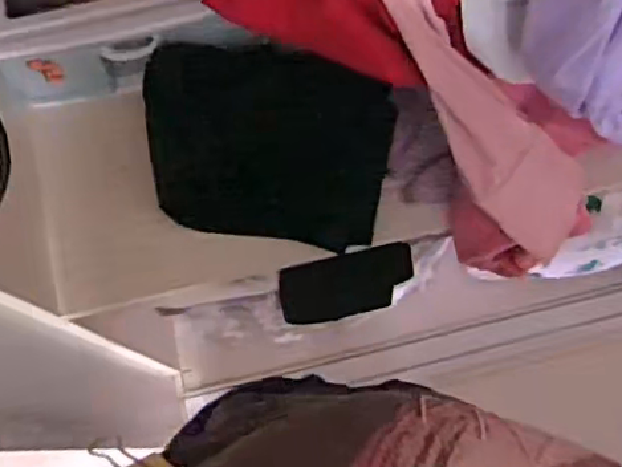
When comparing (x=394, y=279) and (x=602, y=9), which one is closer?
(x=602, y=9)

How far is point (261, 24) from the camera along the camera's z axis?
2.062 ft

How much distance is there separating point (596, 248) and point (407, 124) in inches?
17.85

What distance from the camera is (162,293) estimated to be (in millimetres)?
850

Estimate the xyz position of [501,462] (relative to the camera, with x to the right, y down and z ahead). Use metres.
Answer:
(0.066, 0.079, 0.278)

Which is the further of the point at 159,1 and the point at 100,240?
the point at 100,240

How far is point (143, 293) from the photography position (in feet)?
2.744

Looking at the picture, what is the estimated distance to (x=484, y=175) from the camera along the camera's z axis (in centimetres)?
69.3

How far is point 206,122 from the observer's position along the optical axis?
2.441 ft

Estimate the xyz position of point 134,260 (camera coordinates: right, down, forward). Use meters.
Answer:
(-0.178, 0.028, 0.825)

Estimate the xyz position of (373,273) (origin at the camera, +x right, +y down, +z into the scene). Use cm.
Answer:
(7.4, 4.8, 95.8)

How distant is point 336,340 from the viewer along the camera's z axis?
4.251 ft

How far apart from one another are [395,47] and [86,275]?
1.223ft

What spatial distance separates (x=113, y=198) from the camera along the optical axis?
2.663ft

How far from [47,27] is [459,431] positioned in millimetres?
555

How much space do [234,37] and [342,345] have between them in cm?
67.5

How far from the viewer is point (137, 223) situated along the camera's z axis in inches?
32.40

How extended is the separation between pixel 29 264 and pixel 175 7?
27.2 centimetres

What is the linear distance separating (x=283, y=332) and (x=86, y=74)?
51.4cm

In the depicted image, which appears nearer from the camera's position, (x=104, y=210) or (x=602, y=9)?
(x=602, y=9)

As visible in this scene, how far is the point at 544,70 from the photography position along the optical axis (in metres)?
0.584

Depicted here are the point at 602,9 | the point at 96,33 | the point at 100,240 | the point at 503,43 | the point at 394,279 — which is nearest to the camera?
the point at 602,9

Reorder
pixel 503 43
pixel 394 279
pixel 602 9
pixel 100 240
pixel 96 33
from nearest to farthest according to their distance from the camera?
pixel 602 9
pixel 503 43
pixel 96 33
pixel 100 240
pixel 394 279
